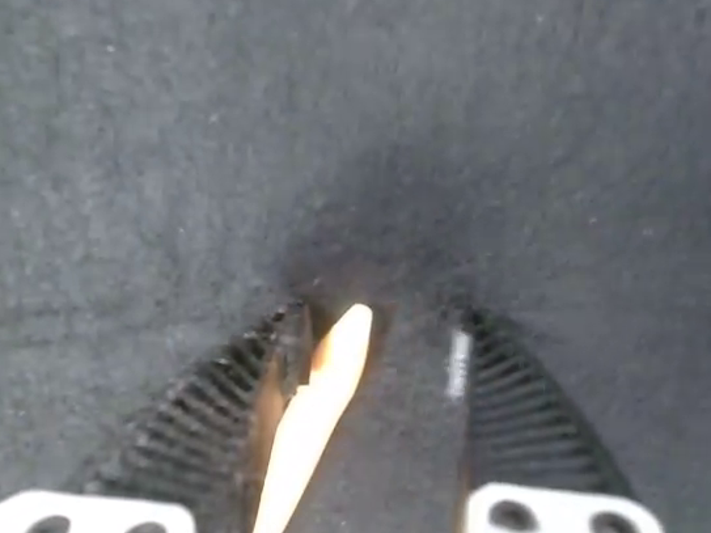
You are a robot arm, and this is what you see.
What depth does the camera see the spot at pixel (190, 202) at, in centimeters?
Around 10.8 cm.
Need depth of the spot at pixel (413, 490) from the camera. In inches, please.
Around 5.6 in.
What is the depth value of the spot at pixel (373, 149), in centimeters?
Around 10.3 cm.
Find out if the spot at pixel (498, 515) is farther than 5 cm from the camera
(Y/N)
Y.
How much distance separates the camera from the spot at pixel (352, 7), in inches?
Around 3.6 in.
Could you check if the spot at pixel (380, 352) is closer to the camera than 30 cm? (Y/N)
Y.
